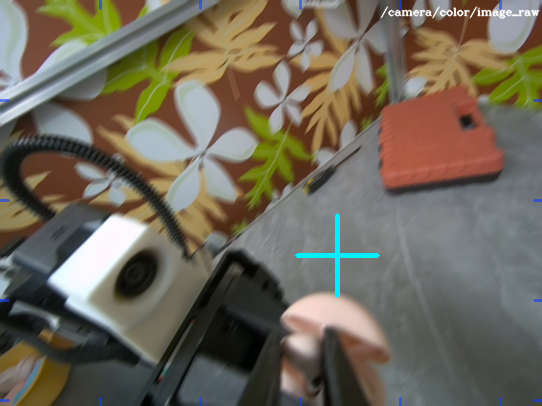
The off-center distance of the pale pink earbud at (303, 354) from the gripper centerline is 0.2 centimetres right.
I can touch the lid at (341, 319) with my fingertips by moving 1.8 centimetres right, 0.6 centimetres up and 0.7 centimetres forward.
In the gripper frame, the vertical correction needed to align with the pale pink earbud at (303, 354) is 0.9 centimetres down.
